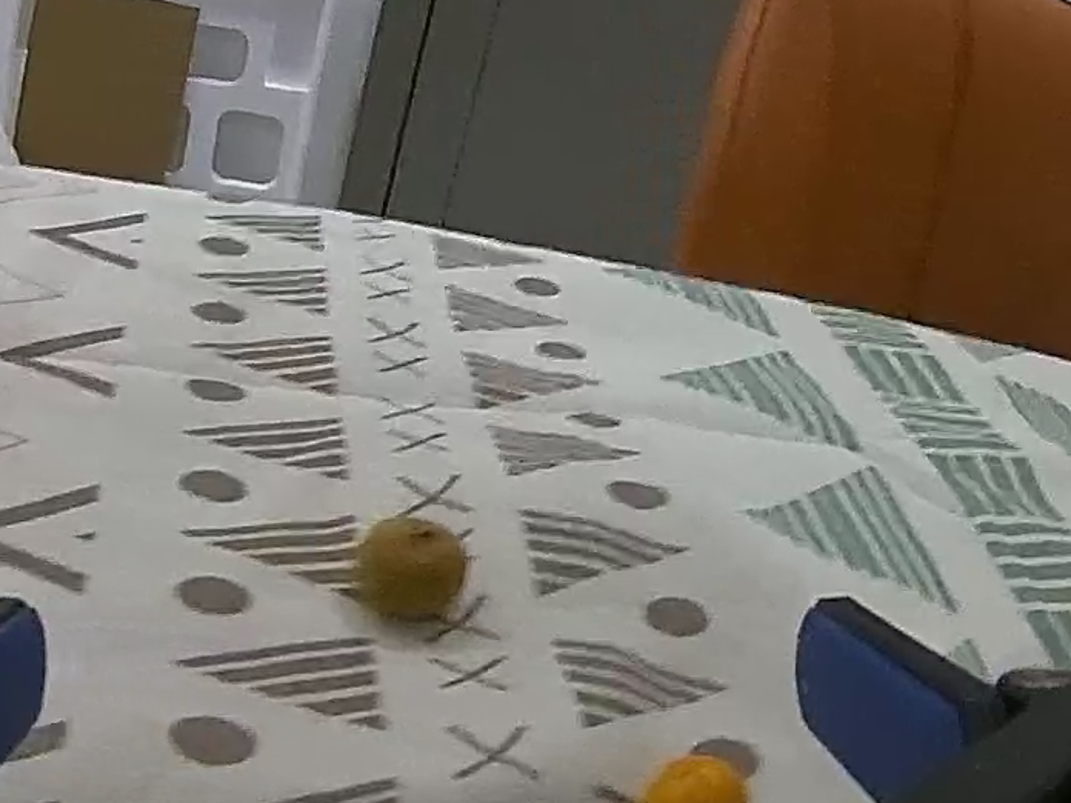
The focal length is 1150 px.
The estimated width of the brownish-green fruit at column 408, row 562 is 0.03 metres.
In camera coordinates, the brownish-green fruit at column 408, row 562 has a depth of 0.28 metres.
